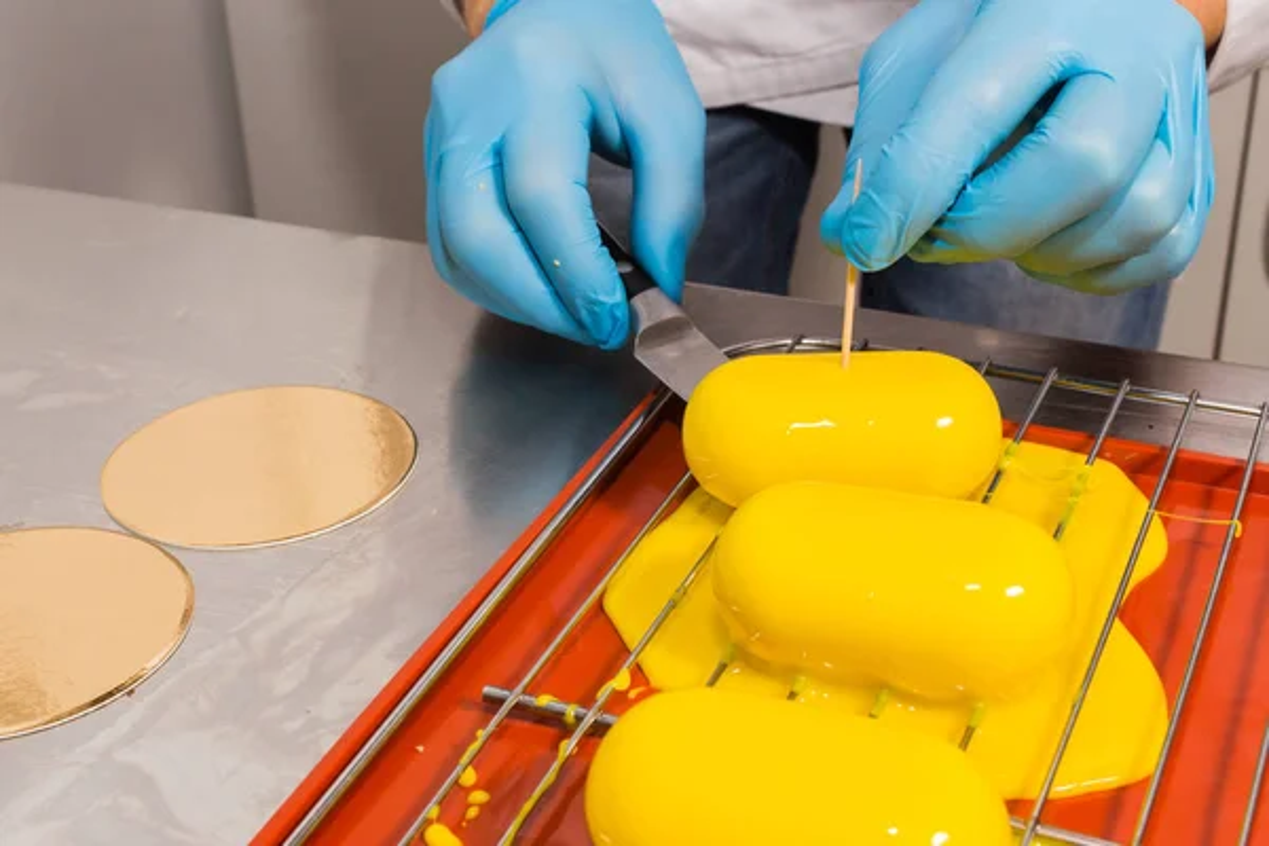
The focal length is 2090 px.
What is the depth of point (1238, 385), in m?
0.747
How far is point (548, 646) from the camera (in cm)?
65.2
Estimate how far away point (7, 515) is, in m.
0.711
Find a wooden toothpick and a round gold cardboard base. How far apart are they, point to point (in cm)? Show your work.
Wooden toothpick: at (851, 286), depth ≈ 68.6 cm
Round gold cardboard base: at (259, 468), depth ≈ 73.2 cm
Difference across the image ≈ 21.2 cm
Depth difference = 73.2 - 68.6 = 4.6 cm
Straight-line distance = √(difference across the image² + depth difference²) = √(21.2² + 4.6²) = 21.7 cm
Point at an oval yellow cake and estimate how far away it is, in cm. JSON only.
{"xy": [895, 589], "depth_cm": 60.9}
